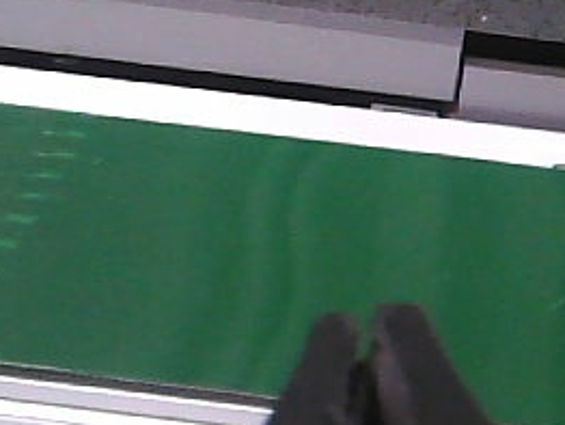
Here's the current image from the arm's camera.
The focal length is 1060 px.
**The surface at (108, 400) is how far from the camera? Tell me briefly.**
Roughly 292mm.

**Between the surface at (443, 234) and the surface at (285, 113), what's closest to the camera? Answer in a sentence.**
The surface at (443, 234) is closest.

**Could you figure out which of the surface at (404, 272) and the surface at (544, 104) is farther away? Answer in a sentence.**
That would be the surface at (544, 104).

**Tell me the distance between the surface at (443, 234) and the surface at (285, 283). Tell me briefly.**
Roughly 63mm in a straight line.

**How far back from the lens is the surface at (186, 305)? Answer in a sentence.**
The depth is 321mm.

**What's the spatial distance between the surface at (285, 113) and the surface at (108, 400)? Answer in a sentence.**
The distance is about 318mm.

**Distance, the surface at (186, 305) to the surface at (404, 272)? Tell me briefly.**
Around 71mm, point to point.

